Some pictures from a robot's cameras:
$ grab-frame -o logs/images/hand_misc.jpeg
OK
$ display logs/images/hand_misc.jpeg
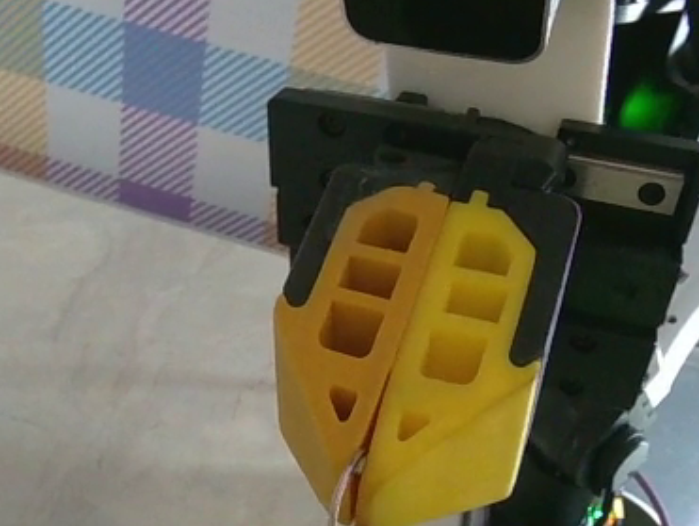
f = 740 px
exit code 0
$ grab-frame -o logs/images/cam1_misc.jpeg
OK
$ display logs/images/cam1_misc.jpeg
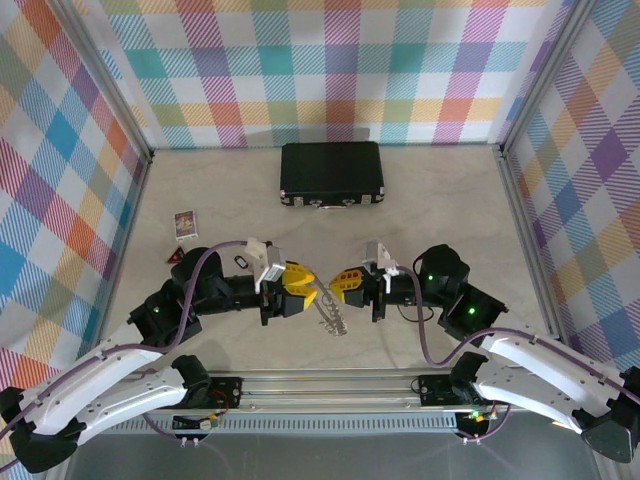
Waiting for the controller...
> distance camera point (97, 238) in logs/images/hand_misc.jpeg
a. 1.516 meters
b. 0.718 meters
b
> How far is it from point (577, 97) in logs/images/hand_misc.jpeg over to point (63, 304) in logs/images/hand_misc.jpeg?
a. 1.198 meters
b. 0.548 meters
b
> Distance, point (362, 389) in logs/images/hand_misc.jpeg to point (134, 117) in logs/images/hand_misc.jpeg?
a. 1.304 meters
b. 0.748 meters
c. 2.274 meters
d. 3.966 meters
b
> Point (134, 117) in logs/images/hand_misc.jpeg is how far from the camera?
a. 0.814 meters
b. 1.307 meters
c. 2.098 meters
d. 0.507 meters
a
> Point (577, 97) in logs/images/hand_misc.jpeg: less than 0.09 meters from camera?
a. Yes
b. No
b
